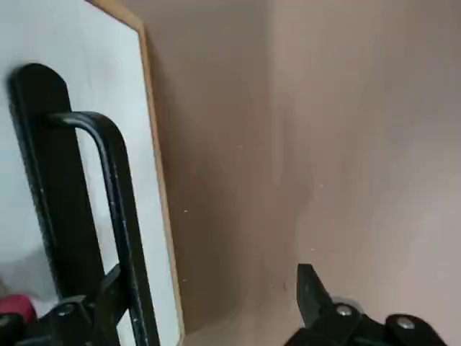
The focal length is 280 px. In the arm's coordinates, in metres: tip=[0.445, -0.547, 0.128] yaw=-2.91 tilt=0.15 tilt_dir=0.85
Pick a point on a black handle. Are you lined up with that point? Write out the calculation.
Black handle: pixel (114, 166)
Where the gripper would land: (240, 201)
Offset right in the picture ≈ -0.036 m
Offset up in the picture ≈ 0.063 m
Picture right, in the arm's axes = (cos(yaw), sin(yaw)) = (cos(-2.91), sin(-2.91)) = (-0.973, -0.230)
Picture up, in the arm's axes = (-sin(yaw), cos(yaw)) = (0.230, -0.973)
Move = offset right * picture right + offset up * picture up = -0.036 * (-0.973, -0.230) + 0.063 * (0.230, -0.973) = (0.050, -0.053) m
Target = tip + move = (0.445, -0.547) + (0.050, -0.053) = (0.495, -0.600) m
Length of the move = sqrt(0.050^2 + (-0.053)^2) = 0.073 m
Lined up (within 0.02 m)? 0.073 >= 0.02, so no
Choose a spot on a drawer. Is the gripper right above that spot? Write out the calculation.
Drawer: pixel (93, 29)
Where the gripper would land: (240, 201)
Offset right in the picture ≈ -0.086 m
Offset up in the picture ≈ 0.138 m
Picture right, in the arm's axes = (cos(yaw), sin(yaw)) = (cos(-2.91), sin(-2.91)) = (-0.973, -0.230)
Picture up, in the arm's axes = (-sin(yaw), cos(yaw)) = (0.230, -0.973)
Move = offset right * picture right + offset up * picture up = -0.086 * (-0.973, -0.230) + 0.138 * (0.230, -0.973) = (0.115, -0.114) m
Target = tip + move = (0.445, -0.547) + (0.115, -0.114) = (0.560, -0.661) m
Length of the move = sqrt(0.115^2 + (-0.114)^2) = 0.162 m
Lined up (within 0.02 m)? 0.162 >= 0.02, so no
